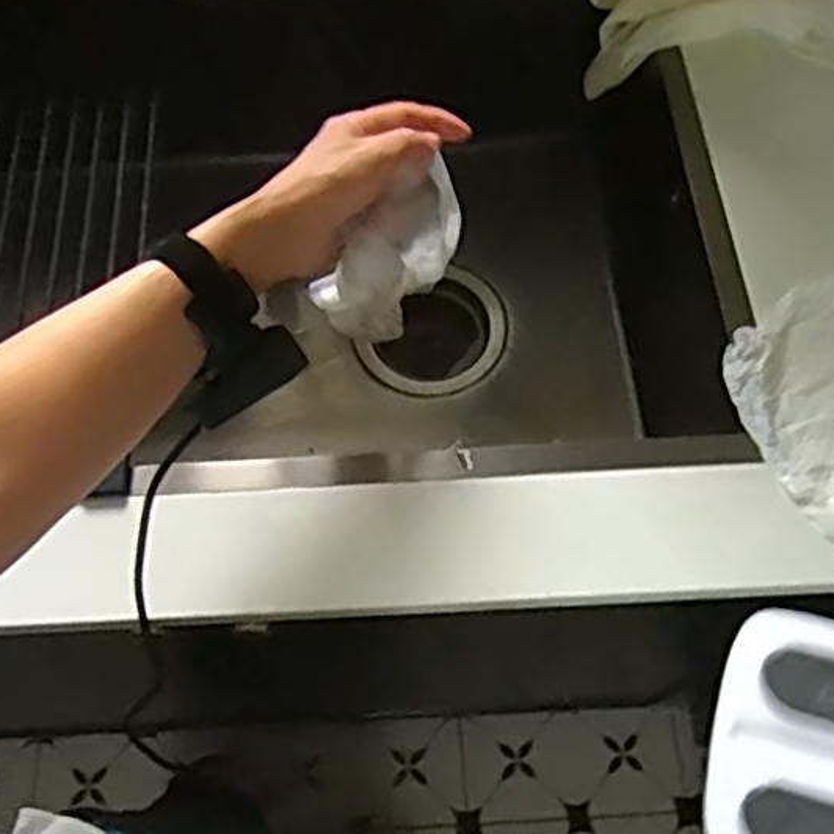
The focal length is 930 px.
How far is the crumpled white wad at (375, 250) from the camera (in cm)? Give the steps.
Edge pixels: (451, 178), (333, 332)
Actual span ≈ 12.9 cm
Apparent span = √((451 - 333)² + (332 - 178)²) = 194 px
Distance from the camera = focal length · actual span / apparent span = 930 · 12.9 / 194 = 61.8 cm
